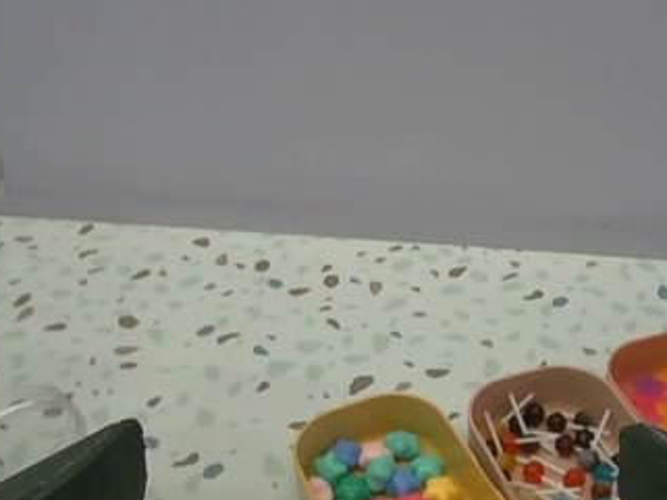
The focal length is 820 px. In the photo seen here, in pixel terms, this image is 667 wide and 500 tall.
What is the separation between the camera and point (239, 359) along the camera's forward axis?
25.46 inches

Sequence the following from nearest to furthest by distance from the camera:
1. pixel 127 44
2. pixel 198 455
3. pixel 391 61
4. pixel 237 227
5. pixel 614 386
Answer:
1. pixel 614 386
2. pixel 198 455
3. pixel 391 61
4. pixel 127 44
5. pixel 237 227

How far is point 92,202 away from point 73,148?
60 millimetres

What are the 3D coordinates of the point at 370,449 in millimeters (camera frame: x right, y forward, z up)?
(25, 532, -132)

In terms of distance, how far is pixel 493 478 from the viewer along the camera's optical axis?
0.483m

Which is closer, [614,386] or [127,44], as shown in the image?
[614,386]

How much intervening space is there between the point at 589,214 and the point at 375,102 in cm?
21.7

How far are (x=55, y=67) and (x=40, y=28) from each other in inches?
1.43

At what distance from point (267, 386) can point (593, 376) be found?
240 mm

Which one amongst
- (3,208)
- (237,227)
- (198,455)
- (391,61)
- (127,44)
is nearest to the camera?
(198,455)

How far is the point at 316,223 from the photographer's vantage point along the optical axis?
818mm

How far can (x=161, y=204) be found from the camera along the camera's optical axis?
2.798 ft

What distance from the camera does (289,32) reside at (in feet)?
2.356

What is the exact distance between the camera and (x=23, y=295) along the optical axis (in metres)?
0.752

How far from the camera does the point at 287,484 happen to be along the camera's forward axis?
0.535 m

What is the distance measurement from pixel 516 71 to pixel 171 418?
39.1 centimetres

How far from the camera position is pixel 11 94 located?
2.718 feet

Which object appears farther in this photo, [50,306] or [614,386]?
[50,306]

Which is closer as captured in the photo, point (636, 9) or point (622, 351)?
point (622, 351)

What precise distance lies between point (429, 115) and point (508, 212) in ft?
0.386

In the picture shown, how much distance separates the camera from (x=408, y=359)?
628 mm

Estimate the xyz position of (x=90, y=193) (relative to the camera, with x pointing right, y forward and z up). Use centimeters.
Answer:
(-24.9, 87.0, 5.6)

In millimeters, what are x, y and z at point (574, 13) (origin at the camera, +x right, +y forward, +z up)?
(188, 649, 183)
